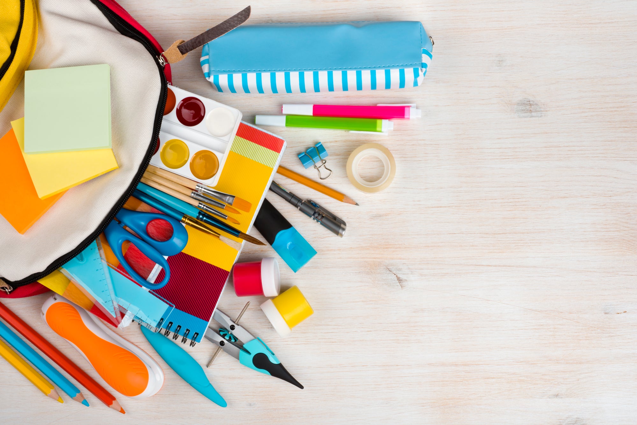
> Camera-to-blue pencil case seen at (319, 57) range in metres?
0.440m
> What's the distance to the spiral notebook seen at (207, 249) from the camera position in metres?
0.445m
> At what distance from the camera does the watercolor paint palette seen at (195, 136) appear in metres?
0.429m
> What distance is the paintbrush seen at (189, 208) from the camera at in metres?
0.423m
